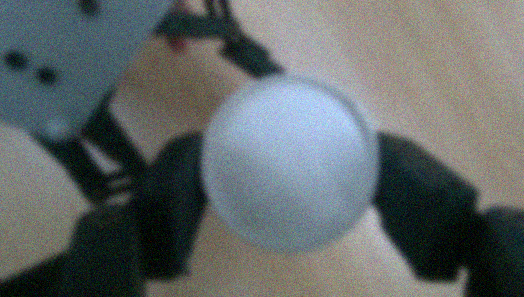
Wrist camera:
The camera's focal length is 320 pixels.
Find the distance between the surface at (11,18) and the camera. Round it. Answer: 0.09 meters or so.
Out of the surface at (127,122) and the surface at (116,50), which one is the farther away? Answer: The surface at (127,122) is farther.
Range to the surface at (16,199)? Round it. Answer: The camera is 0.28 meters from the surface at (16,199).
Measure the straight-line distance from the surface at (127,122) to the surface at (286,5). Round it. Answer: Straight line: 0.17 meters.
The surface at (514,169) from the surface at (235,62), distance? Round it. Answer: roughly 0.27 meters
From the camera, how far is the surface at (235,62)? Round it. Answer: About 0.17 meters from the camera.
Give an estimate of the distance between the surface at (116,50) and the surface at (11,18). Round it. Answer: Roughly 0.03 meters in a straight line.
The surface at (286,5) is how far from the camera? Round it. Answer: Depth: 0.28 meters.
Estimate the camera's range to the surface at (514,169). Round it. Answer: Roughly 0.28 meters from the viewpoint.
